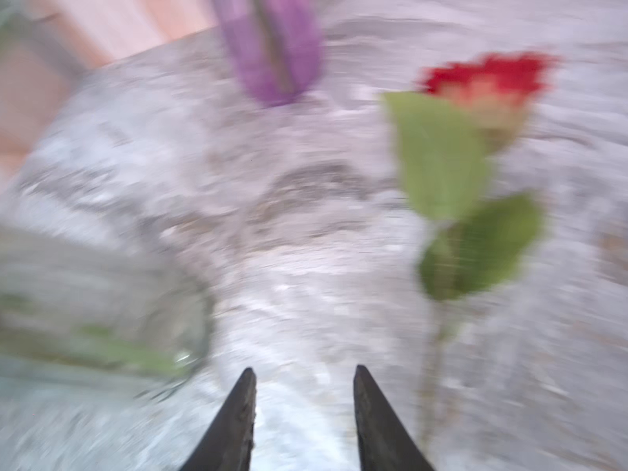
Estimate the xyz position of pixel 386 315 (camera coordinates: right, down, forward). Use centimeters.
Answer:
(5.0, 5.2, 18.7)

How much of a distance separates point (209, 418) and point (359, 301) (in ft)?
0.46

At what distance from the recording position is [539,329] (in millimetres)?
158

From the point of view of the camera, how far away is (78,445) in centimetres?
22.6

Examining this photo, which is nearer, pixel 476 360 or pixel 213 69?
pixel 476 360

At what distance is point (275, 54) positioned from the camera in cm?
26.7

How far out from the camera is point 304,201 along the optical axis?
0.813 ft

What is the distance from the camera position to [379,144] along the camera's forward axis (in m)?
0.24

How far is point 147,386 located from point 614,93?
0.42 metres

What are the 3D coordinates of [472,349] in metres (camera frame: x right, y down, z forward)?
(0.097, 0.065, 0.164)

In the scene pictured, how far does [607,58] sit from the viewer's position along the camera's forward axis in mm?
206

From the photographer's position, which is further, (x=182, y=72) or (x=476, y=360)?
(x=182, y=72)

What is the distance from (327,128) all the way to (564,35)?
0.688ft

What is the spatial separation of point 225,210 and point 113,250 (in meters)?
0.16

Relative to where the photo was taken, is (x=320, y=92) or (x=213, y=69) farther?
(x=213, y=69)

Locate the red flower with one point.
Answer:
(489, 81)

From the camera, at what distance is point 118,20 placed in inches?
20.60

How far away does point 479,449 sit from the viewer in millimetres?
147
